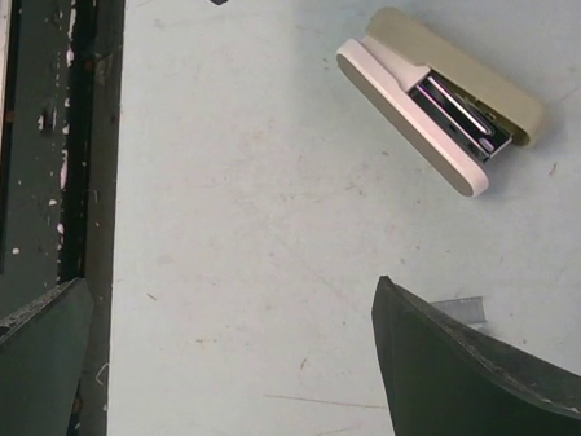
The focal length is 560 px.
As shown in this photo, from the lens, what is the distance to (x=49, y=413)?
0.111 metres

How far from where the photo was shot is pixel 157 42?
342 millimetres

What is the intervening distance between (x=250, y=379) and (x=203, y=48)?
0.197 m

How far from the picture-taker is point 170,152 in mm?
331

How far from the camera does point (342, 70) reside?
315 millimetres

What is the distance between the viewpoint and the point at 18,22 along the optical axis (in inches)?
14.17

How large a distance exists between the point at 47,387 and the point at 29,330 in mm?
16

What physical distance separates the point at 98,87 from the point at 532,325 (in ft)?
0.949

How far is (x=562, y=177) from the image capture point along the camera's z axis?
299 mm

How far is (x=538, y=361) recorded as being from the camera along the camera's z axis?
0.097 metres

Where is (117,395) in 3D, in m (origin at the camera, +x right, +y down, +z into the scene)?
(-0.101, 0.103, 0.314)

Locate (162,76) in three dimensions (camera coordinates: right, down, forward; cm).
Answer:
(-7.9, -8.7, 33.8)

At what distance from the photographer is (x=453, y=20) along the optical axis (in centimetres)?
31.9

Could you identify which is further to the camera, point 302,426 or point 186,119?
point 186,119

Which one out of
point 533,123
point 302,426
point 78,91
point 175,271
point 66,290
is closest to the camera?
point 66,290

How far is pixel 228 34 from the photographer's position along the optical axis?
33.6 centimetres

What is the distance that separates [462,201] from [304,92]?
10.6 cm

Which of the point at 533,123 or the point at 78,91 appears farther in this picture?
the point at 78,91

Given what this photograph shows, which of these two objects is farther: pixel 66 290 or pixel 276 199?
pixel 276 199

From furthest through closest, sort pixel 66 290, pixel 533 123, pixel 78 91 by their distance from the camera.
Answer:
pixel 78 91
pixel 533 123
pixel 66 290

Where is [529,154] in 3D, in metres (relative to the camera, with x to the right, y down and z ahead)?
(0.123, -0.033, 0.303)

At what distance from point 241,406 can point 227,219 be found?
0.105 m

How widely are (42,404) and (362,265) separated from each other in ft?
0.717
